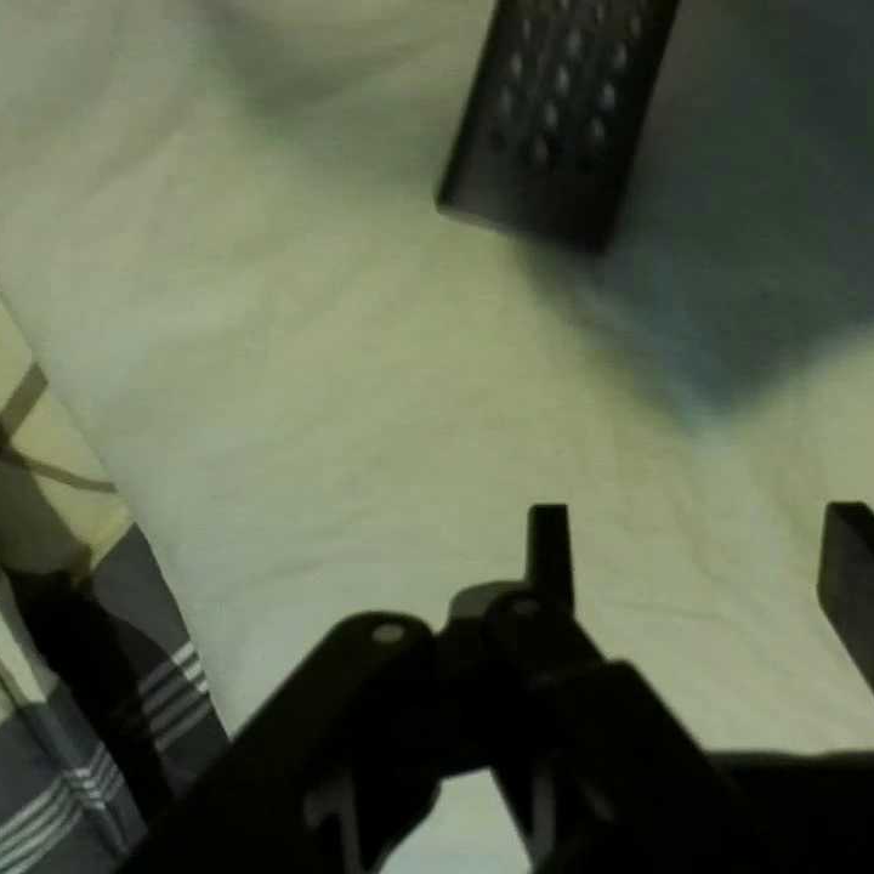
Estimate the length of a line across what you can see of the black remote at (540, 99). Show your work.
True size ≈ 4.6 cm
Edges: (475, 81), (641, 129)
Size in the image = √((641 - 475)² + (129 - 81)²) = 173 px
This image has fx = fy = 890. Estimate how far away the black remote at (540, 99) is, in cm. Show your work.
Distance from the camera = focal length · true size / size in the image = 890 · 4.6 / 173 = 23.7 cm
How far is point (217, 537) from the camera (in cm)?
33.4
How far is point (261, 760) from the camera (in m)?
0.094
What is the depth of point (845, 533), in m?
0.156
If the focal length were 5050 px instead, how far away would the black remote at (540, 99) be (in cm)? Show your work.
Distance from the camera = focal length · true size / size in the image = 5050 · 4.6 / 173 = 134.3 cm
